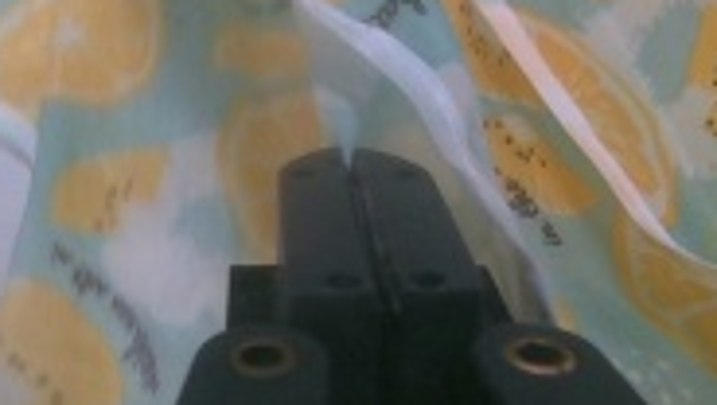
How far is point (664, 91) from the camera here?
0.20 metres

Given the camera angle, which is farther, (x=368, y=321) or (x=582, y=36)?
(x=582, y=36)

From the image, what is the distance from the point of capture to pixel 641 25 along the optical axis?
204 mm

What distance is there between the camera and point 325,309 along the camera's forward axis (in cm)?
8.2

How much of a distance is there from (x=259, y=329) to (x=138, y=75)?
0.442ft

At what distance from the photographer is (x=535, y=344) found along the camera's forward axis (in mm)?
76

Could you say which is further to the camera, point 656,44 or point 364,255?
point 656,44

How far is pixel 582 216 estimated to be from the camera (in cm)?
17.9

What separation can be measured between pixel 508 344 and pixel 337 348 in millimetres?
16

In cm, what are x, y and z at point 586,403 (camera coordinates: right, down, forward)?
(1.8, 1.6, 6.9)

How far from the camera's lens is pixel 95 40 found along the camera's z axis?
0.20 meters

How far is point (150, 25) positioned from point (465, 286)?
0.14 metres

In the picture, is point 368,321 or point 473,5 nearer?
point 368,321

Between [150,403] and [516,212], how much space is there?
0.08 meters

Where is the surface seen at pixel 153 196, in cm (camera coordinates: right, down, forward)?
(-4.5, -0.1, 18.3)

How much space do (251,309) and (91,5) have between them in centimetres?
14.2

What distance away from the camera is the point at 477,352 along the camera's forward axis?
75mm

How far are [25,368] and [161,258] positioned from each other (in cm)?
3.4

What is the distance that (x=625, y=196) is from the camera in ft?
0.58

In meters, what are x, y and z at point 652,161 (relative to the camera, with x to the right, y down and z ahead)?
(0.062, -0.009, 0.186)

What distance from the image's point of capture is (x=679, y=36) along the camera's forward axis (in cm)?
20.1
